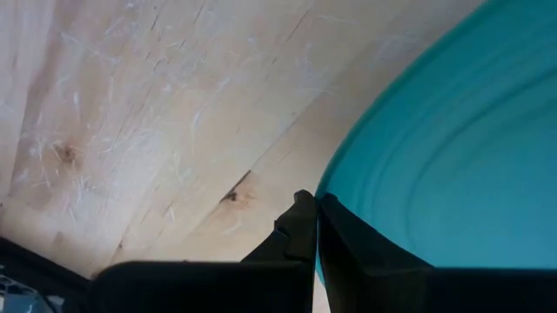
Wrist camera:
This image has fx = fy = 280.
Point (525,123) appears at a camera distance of 0.119 meters.
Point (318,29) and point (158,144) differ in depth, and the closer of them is point (318,29).
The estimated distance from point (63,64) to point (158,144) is 0.064 meters.
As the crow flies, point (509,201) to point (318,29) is 0.124 meters.
